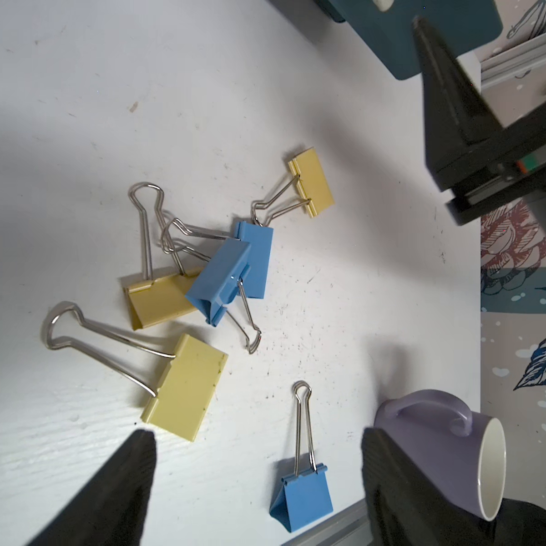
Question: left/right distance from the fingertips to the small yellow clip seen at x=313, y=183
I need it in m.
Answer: right 0.048 m

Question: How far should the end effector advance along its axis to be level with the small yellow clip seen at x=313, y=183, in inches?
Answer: 8.2 in

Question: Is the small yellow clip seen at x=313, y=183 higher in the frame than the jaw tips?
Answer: yes

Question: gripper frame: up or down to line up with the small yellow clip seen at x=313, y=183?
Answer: up

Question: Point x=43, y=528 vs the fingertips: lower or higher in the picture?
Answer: lower

